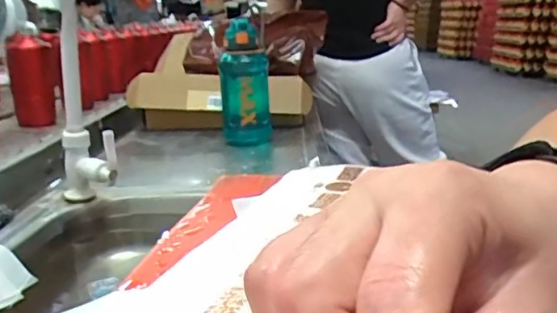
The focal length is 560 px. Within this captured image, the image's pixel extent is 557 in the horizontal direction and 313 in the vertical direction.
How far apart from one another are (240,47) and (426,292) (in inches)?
37.72

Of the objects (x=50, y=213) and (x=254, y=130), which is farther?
(x=254, y=130)

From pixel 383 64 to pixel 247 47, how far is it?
0.679 metres

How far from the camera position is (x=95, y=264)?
68.4cm

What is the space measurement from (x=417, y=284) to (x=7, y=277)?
55.3 centimetres

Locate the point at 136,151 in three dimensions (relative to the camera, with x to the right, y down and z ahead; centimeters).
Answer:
(-27.1, -1.0, 107.4)

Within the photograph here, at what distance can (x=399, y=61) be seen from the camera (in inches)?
64.78

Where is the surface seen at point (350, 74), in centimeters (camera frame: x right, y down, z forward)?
(21.0, -23.8, 163.0)

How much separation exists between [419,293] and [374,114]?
158.8 cm

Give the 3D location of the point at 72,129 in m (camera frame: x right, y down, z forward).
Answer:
(-0.273, -0.036, 0.744)

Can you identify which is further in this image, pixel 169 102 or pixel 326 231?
pixel 169 102

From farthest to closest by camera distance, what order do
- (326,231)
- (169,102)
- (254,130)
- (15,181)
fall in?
(169,102), (254,130), (15,181), (326,231)

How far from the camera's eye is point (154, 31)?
213.8cm

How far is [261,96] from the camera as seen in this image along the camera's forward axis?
3.638 feet

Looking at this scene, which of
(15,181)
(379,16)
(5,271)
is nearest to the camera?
(5,271)

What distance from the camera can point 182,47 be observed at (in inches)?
60.97

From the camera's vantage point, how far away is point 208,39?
4.734ft

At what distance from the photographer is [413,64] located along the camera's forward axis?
1.657m

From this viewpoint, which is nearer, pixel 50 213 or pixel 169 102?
pixel 50 213

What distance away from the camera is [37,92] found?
1214mm

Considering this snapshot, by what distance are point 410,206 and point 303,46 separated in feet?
4.194

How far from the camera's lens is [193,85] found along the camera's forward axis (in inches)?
47.14

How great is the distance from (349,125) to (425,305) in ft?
5.121
